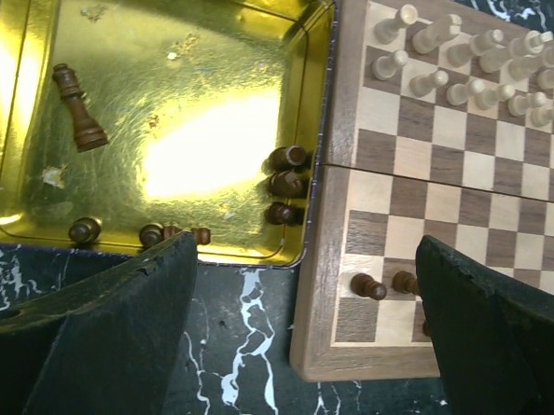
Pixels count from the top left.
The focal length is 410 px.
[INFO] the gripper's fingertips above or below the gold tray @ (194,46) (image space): below
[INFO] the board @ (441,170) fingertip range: 19 cm
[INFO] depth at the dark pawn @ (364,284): 27 cm
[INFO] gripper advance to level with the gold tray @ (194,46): 16 cm
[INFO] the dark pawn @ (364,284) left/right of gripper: right
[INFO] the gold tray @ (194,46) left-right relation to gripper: left
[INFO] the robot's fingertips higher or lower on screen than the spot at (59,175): lower
